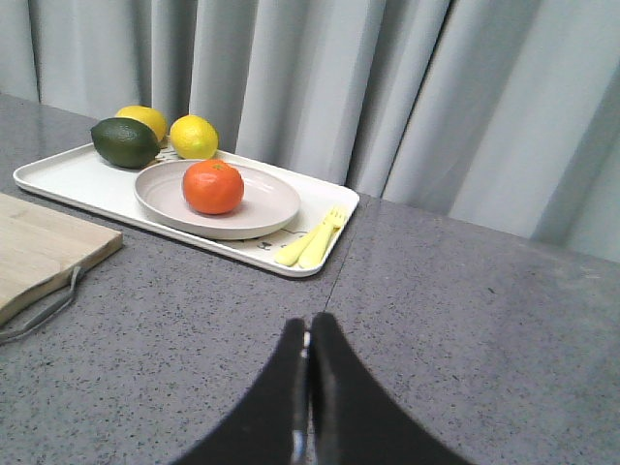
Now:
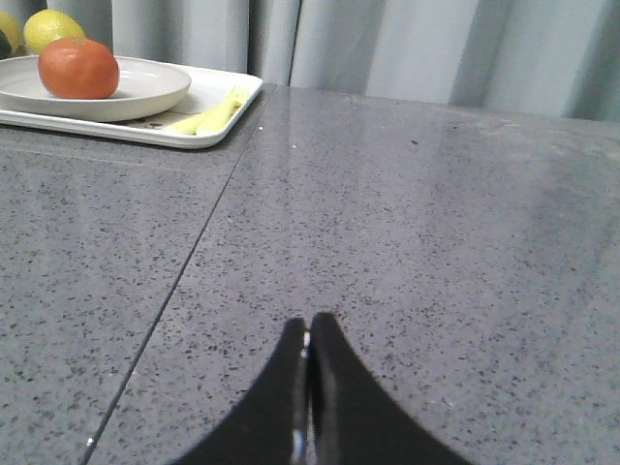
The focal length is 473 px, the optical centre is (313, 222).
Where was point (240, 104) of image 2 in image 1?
[338, 227]
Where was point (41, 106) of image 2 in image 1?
[182, 225]
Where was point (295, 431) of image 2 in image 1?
on the gripper
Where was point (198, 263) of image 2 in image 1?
hidden
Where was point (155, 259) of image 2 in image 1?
hidden
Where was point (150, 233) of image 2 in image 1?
hidden
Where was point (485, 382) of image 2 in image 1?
out of view
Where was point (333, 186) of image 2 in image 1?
[410, 340]
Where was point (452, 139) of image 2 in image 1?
[528, 289]
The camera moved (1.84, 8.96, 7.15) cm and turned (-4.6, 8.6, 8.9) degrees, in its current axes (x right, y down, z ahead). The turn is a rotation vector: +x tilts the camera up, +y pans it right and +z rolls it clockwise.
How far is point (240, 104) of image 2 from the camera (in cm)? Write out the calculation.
Match in image 1: (338, 227)
Lens distortion: small
Corrected for the turn = (338, 227) rotated by (4.6, -8.6, -8.9) degrees = (265, 191)
Parallax in y = 191 - 104 = 87 px
Pixels from centre = 191 - 222 = -31 px
Depth = (focal length * move down - pixels from centre * move ahead) / parallax = (473 * 8.96 - (-31) * 7.15) / 87 = (4238.08 - (-221.65)) / 87 = 4459.73 / 87 = 51.3 cm
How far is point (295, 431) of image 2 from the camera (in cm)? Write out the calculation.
Match in image 1: it moves with the camera, so can't triangulate
Estimated depth: about 6.9 cm
